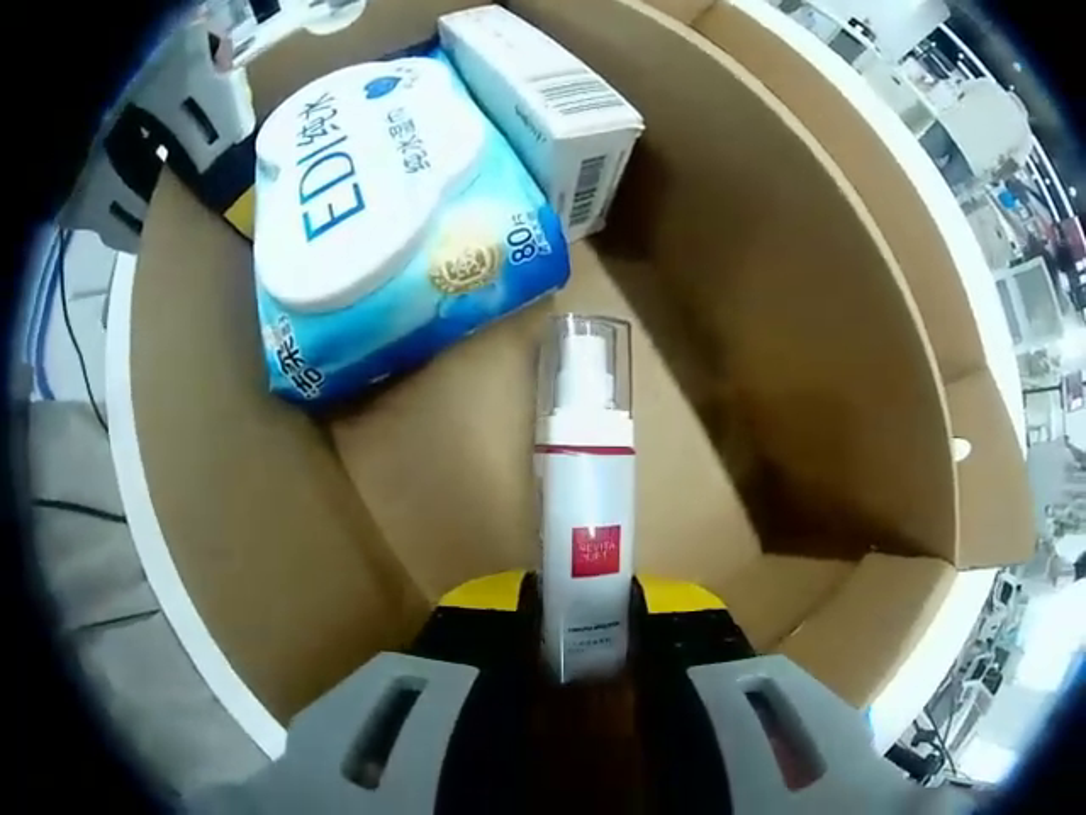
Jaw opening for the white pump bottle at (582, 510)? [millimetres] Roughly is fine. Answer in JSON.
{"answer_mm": 28}

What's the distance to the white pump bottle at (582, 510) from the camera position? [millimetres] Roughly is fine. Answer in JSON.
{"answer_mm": 95}

